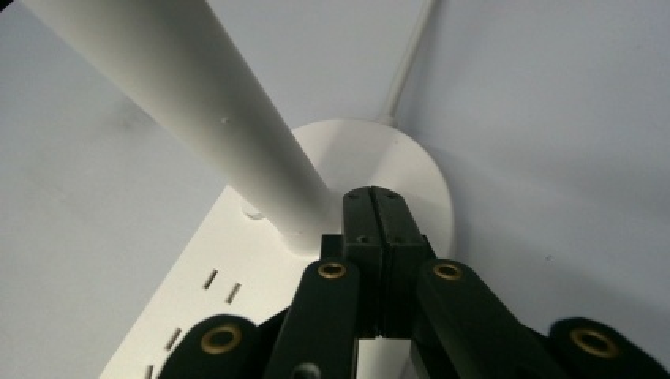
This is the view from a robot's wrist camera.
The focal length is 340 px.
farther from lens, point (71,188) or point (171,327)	point (71,188)
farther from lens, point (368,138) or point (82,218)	point (82,218)
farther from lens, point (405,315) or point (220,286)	point (220,286)
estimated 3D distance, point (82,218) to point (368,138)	0.19 metres
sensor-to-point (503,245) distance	0.13 metres
